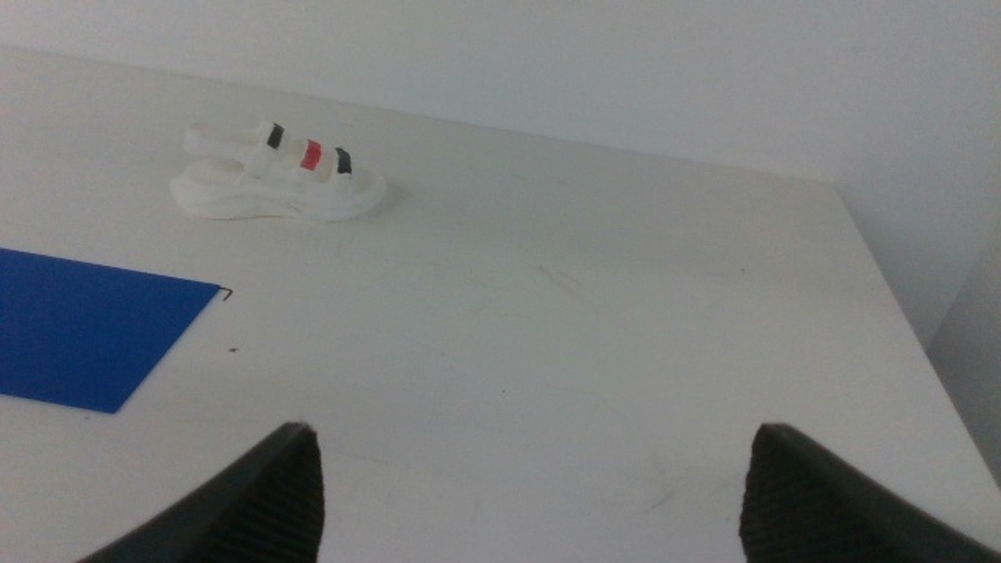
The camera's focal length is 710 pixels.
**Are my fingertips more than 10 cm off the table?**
Yes.

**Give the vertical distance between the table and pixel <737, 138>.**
2.6 cm.

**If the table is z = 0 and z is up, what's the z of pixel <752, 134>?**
3.1 cm.

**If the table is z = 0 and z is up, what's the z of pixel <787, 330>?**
0.0 cm.

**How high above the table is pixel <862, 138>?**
4.4 cm.

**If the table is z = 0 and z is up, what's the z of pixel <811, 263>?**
0.0 cm.

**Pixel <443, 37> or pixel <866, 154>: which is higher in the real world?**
Pixel <443, 37>.

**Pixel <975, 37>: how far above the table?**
13.7 cm.

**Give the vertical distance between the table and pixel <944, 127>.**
6.6 cm.

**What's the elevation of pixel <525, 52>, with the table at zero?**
6.6 cm.

